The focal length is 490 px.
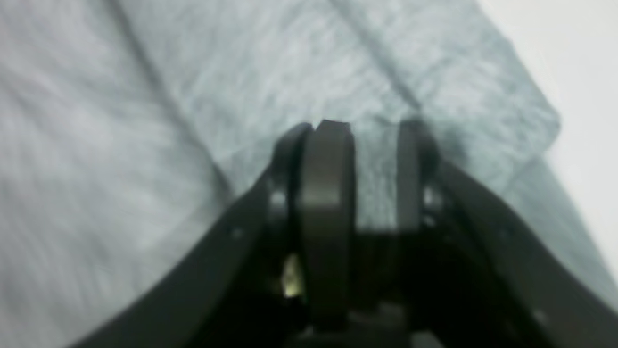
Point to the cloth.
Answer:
[50,87]

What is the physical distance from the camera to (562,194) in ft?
0.329

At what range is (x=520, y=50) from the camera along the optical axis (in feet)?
0.339

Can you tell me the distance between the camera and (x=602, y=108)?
101mm

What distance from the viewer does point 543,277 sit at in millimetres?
65
